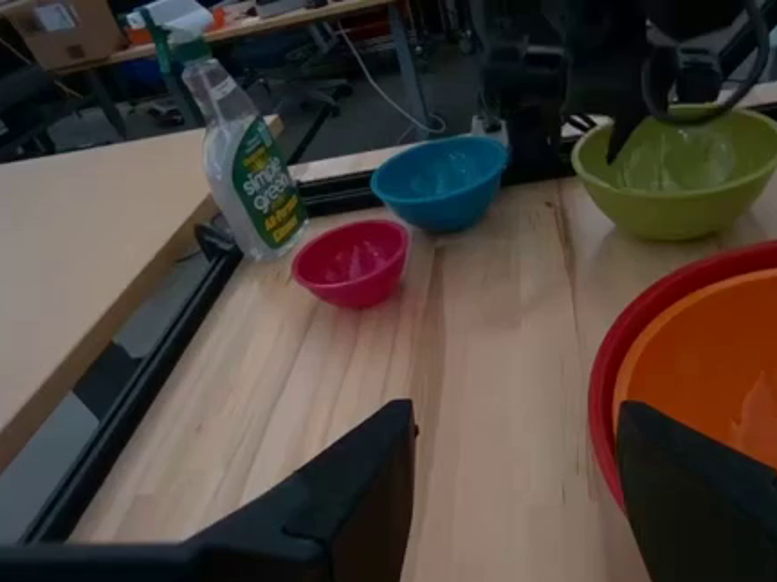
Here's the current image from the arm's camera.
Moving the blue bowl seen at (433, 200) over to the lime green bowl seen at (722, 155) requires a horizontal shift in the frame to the right.
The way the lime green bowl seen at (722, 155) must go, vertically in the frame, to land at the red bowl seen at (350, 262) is down.
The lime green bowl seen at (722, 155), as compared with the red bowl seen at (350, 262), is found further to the right in the image.
